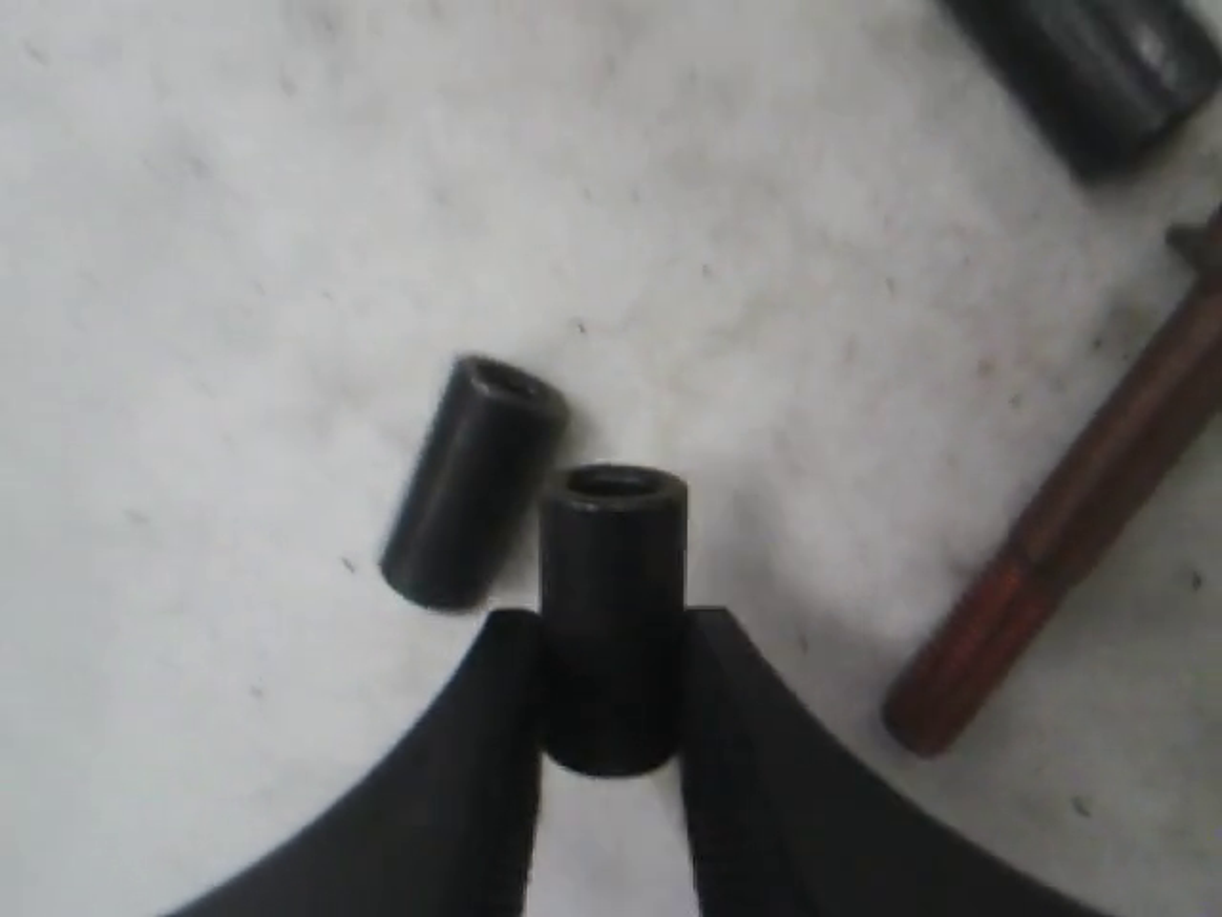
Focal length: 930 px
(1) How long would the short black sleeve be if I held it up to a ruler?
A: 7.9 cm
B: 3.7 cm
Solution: B
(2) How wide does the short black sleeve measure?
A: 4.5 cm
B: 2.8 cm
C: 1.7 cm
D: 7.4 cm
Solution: C
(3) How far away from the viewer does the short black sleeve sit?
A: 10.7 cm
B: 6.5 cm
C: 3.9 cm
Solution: A
